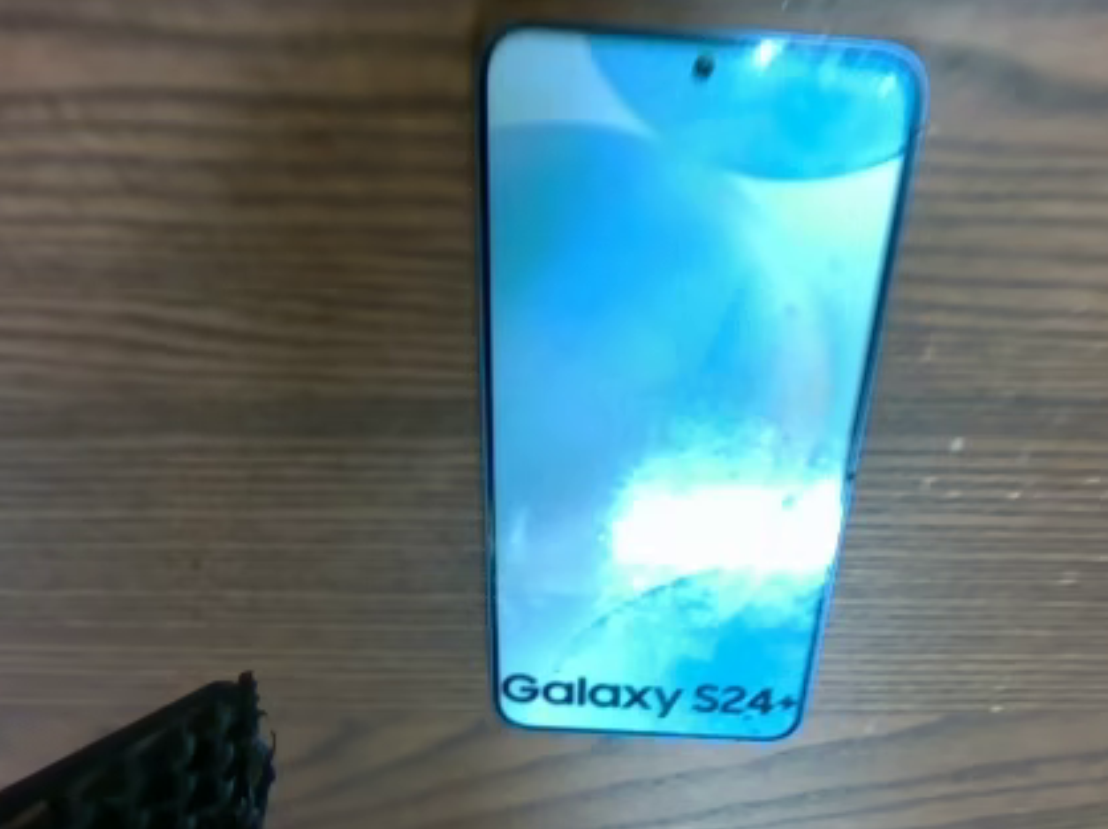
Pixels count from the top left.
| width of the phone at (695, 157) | 0.075 m |
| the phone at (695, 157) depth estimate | 0.147 m |
